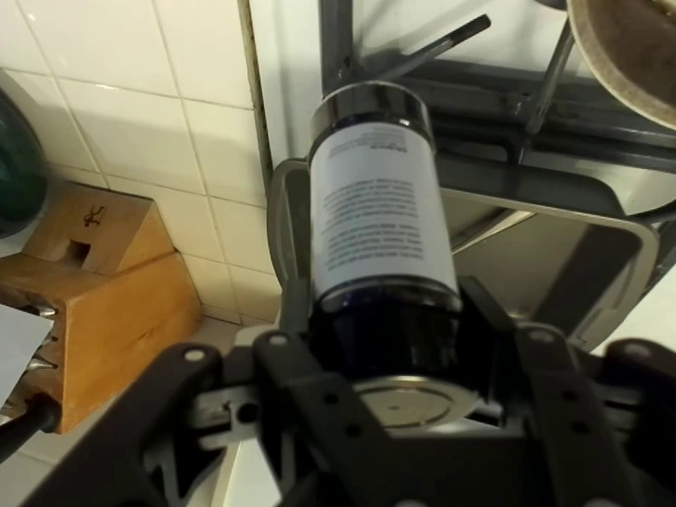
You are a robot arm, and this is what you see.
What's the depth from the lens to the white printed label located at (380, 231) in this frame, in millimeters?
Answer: It's 148 millimeters away.
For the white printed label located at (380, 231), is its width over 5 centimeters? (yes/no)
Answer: no
